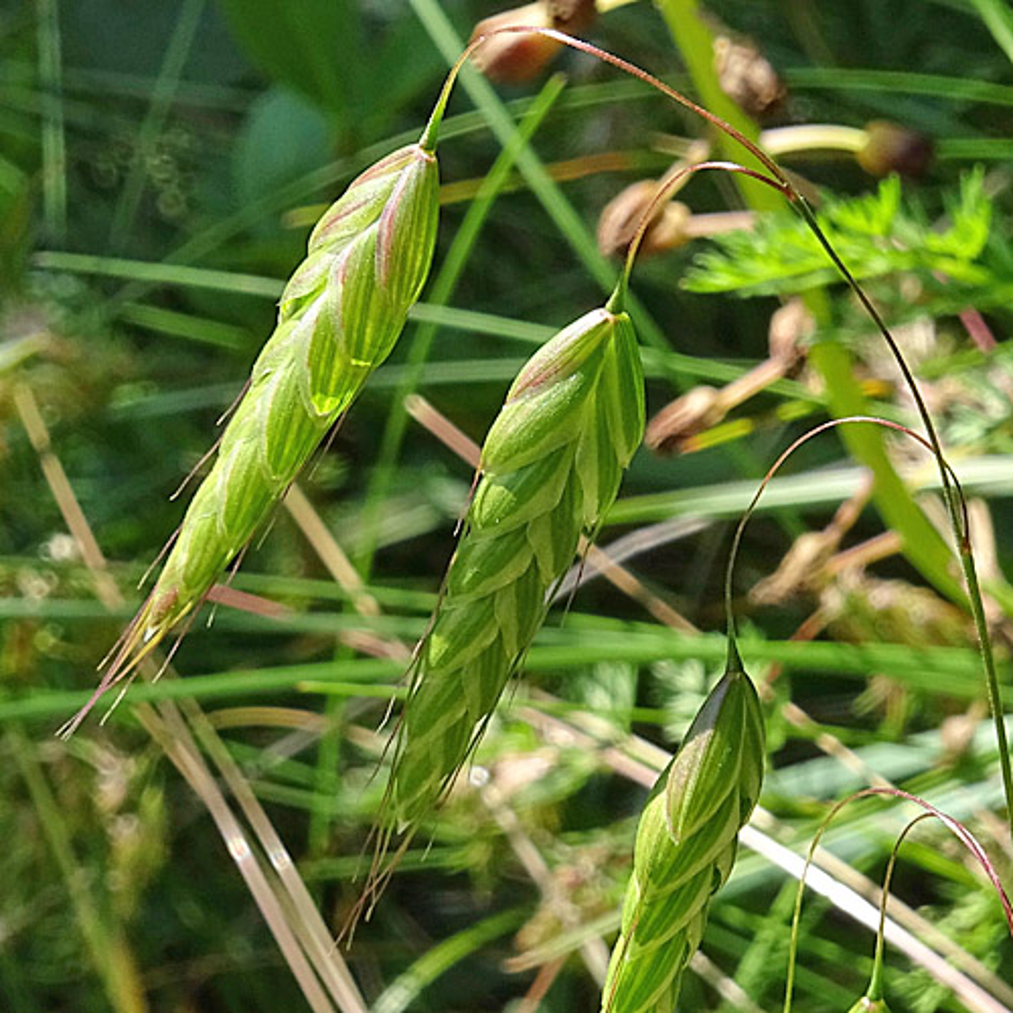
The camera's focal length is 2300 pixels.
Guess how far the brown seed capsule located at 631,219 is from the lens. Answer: 12.1 cm or so.
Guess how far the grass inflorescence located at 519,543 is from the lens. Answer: 8.7 cm or so.
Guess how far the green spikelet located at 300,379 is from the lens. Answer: 8.8 cm or so.
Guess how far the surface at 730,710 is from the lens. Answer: 8.8 cm or so.
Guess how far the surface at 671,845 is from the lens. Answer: 8.7 cm or so.
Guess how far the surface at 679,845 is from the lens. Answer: 8.7 cm or so.
